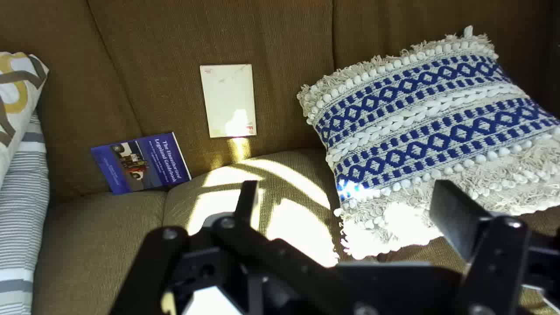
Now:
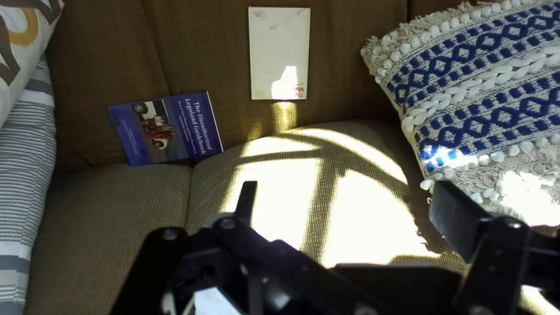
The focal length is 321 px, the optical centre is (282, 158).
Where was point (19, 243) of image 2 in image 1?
[23, 268]
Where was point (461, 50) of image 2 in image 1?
[368, 100]
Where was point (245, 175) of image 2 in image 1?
[204, 203]
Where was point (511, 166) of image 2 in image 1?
[395, 198]
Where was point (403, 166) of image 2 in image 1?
[328, 193]
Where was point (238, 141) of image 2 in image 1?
[203, 170]
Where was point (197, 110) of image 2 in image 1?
[165, 148]
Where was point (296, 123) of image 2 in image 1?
[250, 153]
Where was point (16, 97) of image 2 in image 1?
[14, 150]
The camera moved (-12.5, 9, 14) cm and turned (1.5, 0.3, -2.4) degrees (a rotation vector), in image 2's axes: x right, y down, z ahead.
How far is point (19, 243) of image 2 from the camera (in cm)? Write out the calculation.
Same point in image 1: (23, 268)
Lens distortion: small
With the camera's turn undone = (23, 268) rotated by (-1.5, -0.3, 2.4) degrees = (13, 267)
Disparity in y = 267 - 243 = 24 px
Pixels from centre = 267 - 158 = 109 px
Depth = (focal length · move down - pixels from centre · move ahead) / disparity = (321 · 9 - 109 · 14) / 24 = (2889 - 1526) / 24 = 1363 / 24 = 56.8 cm
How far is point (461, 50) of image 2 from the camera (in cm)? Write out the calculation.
Same point in image 1: (368, 100)
Lens distortion: small
With the camera's turn undone = (368, 100) rotated by (-1.5, -0.3, 2.4) degrees = (368, 112)
Disparity in x = 368 - 461 = -93 px
Pixels from centre = 368 - 282 = 86 px
Depth = (focal length · move right - pixels from centre · move ahead) / disparity = (321 · (-12.5) - 86 · 14) / (-93) = (-4012.5 - 1204) / (-93) = -5216.5 / (-93) = 56.1 cm
